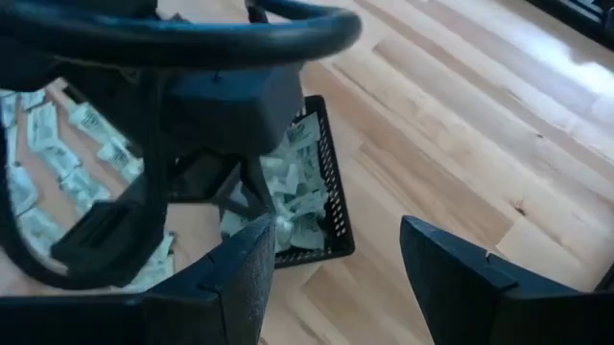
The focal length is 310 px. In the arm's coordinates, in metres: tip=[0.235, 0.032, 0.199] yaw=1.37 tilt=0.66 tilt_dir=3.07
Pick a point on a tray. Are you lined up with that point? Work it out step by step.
Tray: at (321, 182)
Where the gripper would land if lowered straight down: (345, 250)
Offset right in the image ≈ -0.020 m
Offset up in the image ≈ 0.064 m
Image right, in the arm's axes = (cos(yaw), sin(yaw)) = (cos(1.37), sin(1.37)) = (0.199, 0.980)
Image up, in the arm's axes = (-sin(yaw), cos(yaw)) = (-0.980, 0.199)
Move = offset right × image right + offset up × image up = -0.020 × (0.199, 0.980) + 0.064 × (-0.980, 0.199) = (-0.067, -0.007) m
Target = tip + move = (0.235, 0.032) + (-0.067, -0.007) = (0.168, 0.025) m
Length of the move = √((-0.067)² + (-0.007)²) = 0.067 m
Lined up (within 0.02 m)? 0.067 ≥ 0.02, so no
